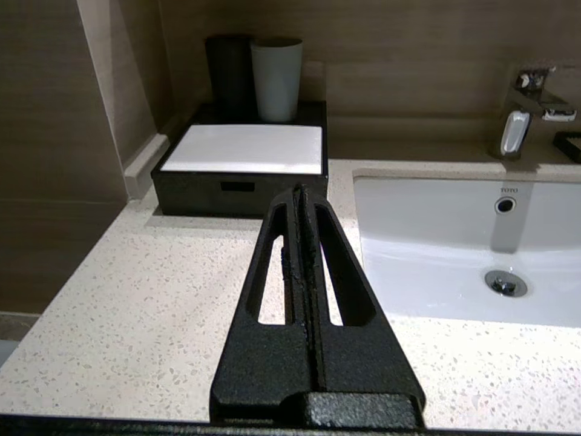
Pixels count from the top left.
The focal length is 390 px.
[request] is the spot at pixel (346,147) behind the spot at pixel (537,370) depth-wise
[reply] yes
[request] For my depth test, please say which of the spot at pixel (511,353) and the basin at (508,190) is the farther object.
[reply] the basin at (508,190)
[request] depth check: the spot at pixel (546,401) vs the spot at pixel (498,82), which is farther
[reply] the spot at pixel (498,82)
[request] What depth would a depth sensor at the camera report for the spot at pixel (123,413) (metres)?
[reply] 0.289 metres
